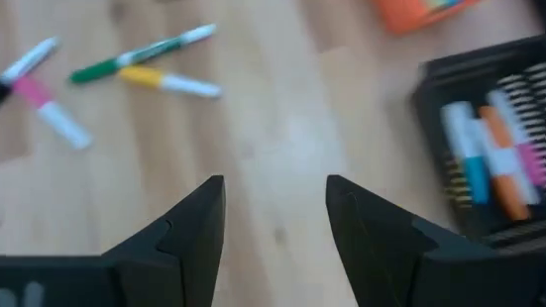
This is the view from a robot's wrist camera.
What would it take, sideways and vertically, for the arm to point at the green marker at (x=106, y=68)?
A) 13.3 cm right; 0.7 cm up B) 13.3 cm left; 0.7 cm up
B)
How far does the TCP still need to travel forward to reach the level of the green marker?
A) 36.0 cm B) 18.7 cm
B)
